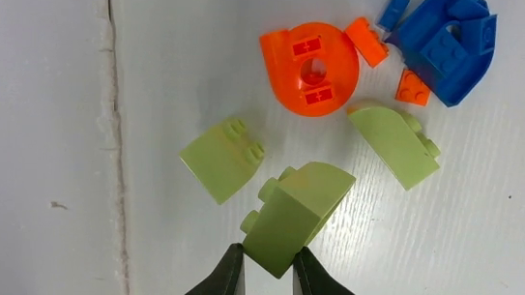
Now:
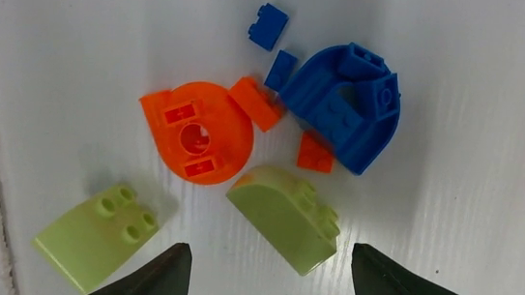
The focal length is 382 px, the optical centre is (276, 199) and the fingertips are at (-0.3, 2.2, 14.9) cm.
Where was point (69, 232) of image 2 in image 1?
[206, 149]
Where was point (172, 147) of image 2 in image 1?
[292, 78]
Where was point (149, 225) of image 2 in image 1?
[261, 152]
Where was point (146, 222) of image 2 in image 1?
[259, 149]
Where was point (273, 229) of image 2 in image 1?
[387, 147]
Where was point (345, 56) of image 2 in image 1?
out of view
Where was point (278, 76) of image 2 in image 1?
[393, 16]
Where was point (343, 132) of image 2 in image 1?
[452, 63]
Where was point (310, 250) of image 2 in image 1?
[416, 166]
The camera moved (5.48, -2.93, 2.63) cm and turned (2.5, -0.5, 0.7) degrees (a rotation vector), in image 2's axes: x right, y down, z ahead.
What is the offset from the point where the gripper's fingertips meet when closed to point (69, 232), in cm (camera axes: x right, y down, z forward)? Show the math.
Same point in image 1: (206, 149)
Lens distortion: small
Without the rotation = (206, 149) rotated by (-2.5, 0.5, -0.7) degrees = (209, 167)
Shift in x = 209 - 69 = 140 px
Pixels from centre = 209 - 276 = -67 px
Depth = (focal length * move right - pixels from centre * move ahead) / shift = (382 * 5.48 - (-67) * 2.63) / 140 = (2093.36 - (-176.21)) / 140 = 2269.57 / 140 = 16.2 cm
Right of the camera = (x - centre x) * depth / focal length = (69 - 276) * 16.2 / 382 = -8.8 cm
Down from the camera = (y - centre y) * depth / focal length = (232 - 199) * 16.2 / 382 = 1.4 cm
Offset = (right, down, depth) - fingertips = (-8.8, 1.4, 16.2) - (-0.3, 2.2, 14.9) = (-8.5, -0.8, 1.3) cm
Would the fingertips close on that exact spot? no
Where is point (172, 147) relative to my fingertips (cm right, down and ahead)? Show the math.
Same point in image 1: (292, 78)
Lens distortion: small
Without the rotation = (292, 78) rotated by (-2.5, 0.5, -0.7) degrees = (294, 96)
Shift in x = 294 - 172 = 122 px
Pixels from centre = 294 - 276 = 18 px
Depth = (focal length * move right - pixels from centre * move ahead) / shift = (382 * 5.48 - 18 * 2.63) / 122 = (2093.36 - 47.34) / 122 = 2046.02 / 122 = 16.8 cm
Right of the camera = (x - centre x) * depth / focal length = (172 - 276) * 16.8 / 382 = -4.6 cm
Down from the camera = (y - centre y) * depth / focal length = (147 - 199) * 16.8 / 382 = -2.3 cm
Offset = (right, down, depth) - fingertips = (-4.6, -2.3, 16.8) - (-0.3, 2.2, 14.9) = (-4.3, -4.5, 1.9) cm
Would the fingertips close on that exact spot? no
